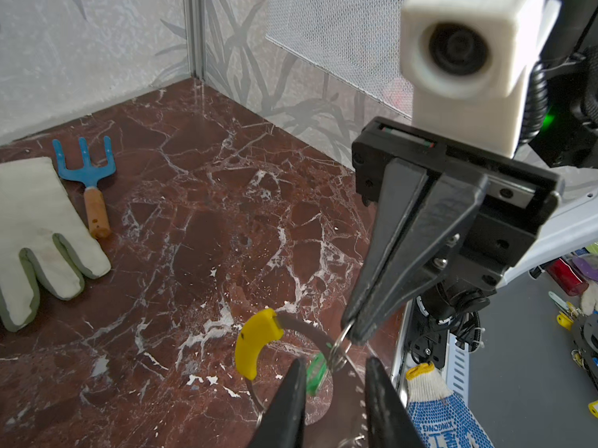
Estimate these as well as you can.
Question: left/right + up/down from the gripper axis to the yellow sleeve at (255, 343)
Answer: 48 millimetres to the left and 45 millimetres down

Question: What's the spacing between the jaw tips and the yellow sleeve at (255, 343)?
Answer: roughly 83 millimetres

